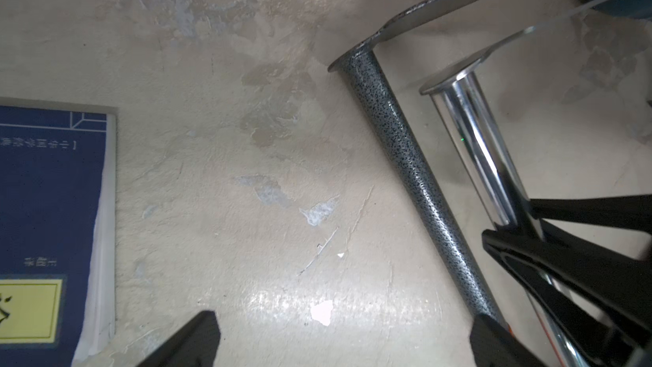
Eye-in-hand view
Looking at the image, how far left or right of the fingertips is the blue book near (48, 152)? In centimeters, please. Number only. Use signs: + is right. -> -16.3
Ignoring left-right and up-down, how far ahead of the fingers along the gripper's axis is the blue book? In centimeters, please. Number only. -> 7.2
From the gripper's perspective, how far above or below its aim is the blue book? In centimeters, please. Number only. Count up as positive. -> +3.4
